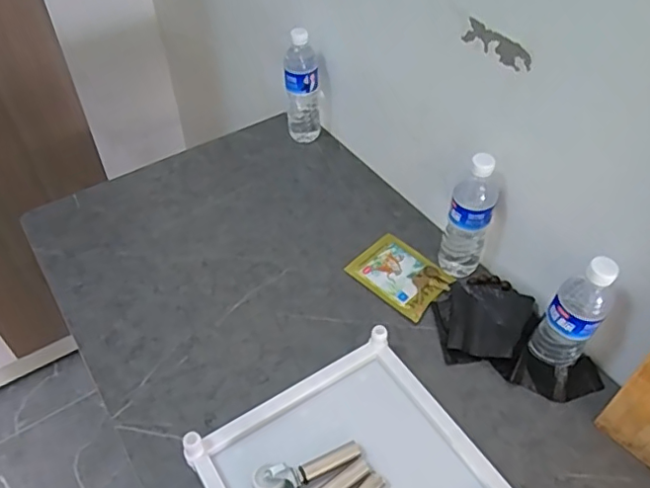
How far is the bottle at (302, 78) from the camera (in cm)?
107.1
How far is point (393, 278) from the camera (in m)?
0.90
